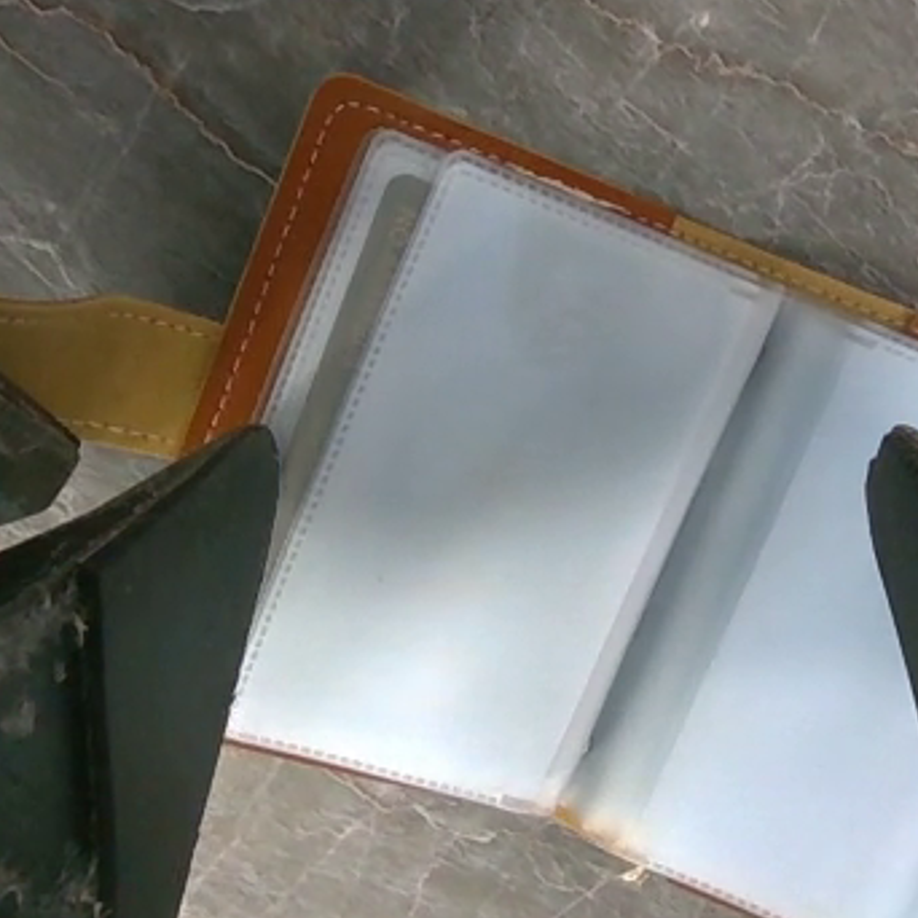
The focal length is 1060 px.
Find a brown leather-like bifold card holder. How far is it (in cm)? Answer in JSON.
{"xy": [573, 581], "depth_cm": 16.7}
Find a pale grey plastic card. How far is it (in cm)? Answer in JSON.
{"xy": [554, 366], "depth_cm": 16.1}
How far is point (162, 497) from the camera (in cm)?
11.4
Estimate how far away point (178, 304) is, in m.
0.16
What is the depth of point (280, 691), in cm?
15.7
